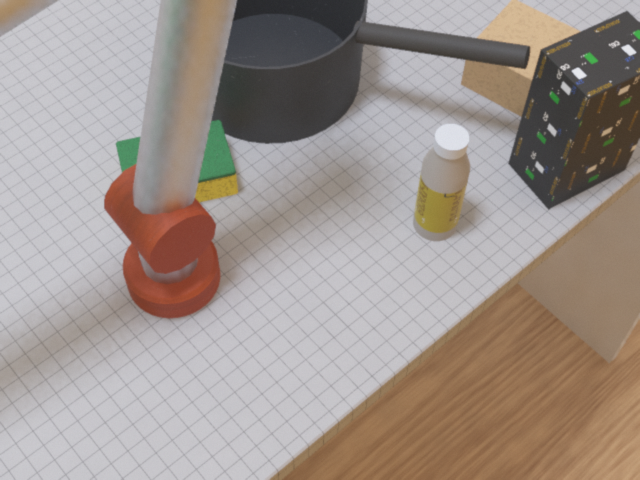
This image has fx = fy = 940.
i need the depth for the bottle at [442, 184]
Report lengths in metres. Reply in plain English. About 0.849 m.
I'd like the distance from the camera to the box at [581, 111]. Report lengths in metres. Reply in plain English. The camera is 0.827 m from the box at [581, 111].
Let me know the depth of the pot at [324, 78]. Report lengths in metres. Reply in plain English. Its depth is about 0.931 m.
